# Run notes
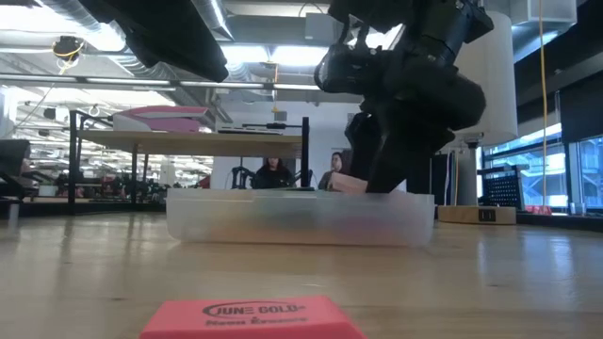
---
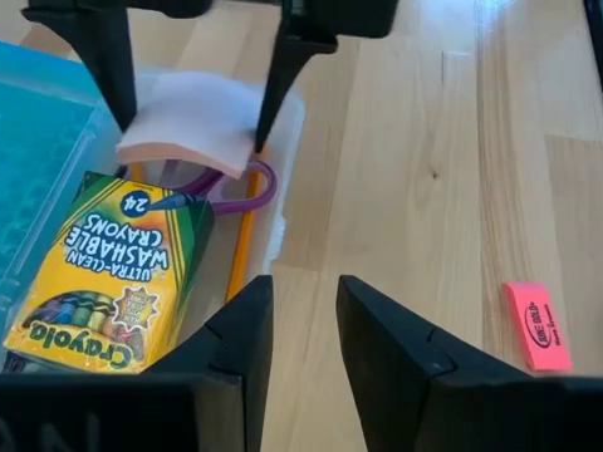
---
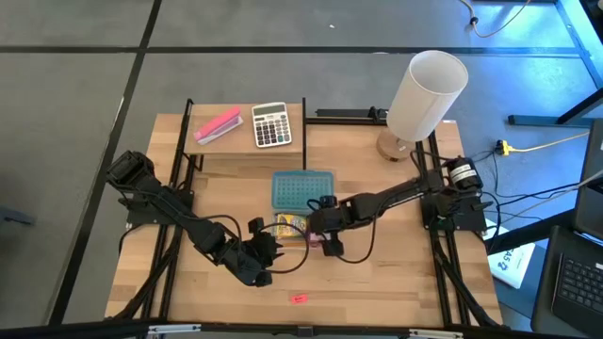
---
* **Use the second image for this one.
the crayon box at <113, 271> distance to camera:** 189 millimeters
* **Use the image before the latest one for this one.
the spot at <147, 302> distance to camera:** 185 millimeters
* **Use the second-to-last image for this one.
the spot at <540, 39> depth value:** 358 millimeters
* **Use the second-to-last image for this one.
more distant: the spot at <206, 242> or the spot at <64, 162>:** The spot at <64, 162>
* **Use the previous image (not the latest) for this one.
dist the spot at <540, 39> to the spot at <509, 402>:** 403 millimeters
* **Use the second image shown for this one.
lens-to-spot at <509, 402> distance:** 42 millimeters
